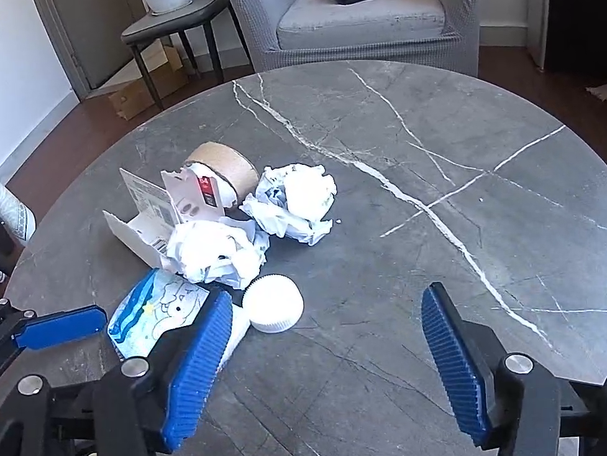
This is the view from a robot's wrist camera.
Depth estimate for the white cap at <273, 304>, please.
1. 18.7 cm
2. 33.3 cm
1

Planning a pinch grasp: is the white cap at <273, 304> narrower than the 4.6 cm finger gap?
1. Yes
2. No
1

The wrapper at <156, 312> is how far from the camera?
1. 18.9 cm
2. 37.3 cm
1

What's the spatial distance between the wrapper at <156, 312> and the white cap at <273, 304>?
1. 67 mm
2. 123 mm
1

